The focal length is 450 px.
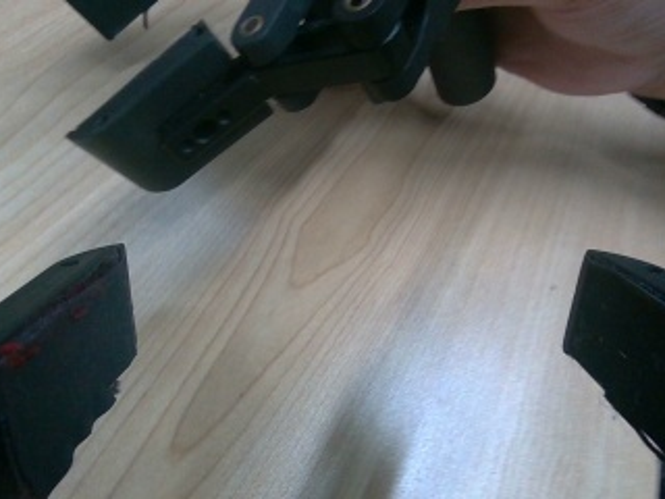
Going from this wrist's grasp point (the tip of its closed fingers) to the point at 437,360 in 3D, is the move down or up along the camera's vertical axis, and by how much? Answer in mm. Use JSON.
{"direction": "down", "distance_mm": 28}

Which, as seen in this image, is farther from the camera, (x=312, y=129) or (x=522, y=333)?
(x=312, y=129)

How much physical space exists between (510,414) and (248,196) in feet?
0.371

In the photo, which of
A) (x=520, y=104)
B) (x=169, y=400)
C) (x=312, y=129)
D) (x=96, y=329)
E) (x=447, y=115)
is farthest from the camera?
(x=520, y=104)

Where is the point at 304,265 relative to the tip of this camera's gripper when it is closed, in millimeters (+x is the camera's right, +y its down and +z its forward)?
(-13, -2, 40)

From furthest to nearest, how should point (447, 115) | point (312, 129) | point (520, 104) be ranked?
point (520, 104), point (447, 115), point (312, 129)

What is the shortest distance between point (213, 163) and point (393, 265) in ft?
0.252

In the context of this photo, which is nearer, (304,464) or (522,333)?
(304,464)

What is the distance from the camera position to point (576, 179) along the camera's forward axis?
0.720 feet

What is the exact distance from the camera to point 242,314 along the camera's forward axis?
138mm

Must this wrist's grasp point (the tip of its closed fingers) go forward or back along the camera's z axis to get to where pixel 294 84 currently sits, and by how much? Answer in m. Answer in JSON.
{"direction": "back", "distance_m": 0.023}

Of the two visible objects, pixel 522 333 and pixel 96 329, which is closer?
pixel 96 329

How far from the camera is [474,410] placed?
0.141 meters

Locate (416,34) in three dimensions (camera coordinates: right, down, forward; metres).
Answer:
(0.016, -0.042, 0.089)

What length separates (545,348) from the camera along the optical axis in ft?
0.527

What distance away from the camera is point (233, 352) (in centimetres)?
13.1

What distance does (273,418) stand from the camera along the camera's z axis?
124 millimetres

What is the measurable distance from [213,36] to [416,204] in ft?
0.374

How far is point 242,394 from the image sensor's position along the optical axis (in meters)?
0.125

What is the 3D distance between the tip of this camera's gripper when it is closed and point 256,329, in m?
0.039

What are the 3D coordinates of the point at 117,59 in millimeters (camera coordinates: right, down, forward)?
(-91, -80, 184)

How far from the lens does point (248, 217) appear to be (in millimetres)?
158

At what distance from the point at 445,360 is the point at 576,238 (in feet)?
0.302

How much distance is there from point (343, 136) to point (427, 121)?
0.046m

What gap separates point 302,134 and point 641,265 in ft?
0.443

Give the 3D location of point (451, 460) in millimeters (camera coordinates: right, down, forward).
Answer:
(34, 60, 131)

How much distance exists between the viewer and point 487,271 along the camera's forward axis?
17.3 cm
